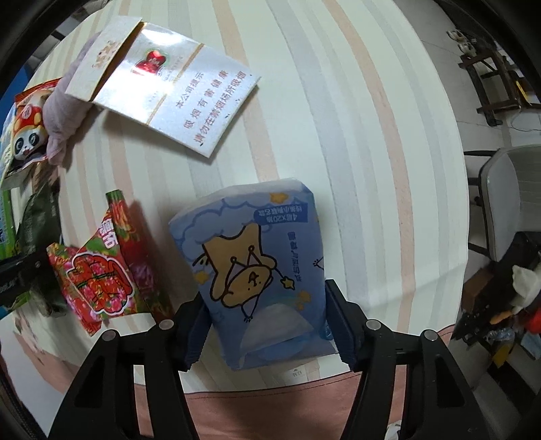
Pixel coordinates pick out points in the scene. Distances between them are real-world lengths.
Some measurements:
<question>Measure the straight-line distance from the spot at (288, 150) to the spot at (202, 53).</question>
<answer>67 millimeters</answer>
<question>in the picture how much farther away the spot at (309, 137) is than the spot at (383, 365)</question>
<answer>49 millimeters</answer>
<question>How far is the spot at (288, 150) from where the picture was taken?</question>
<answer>98 millimeters</answer>
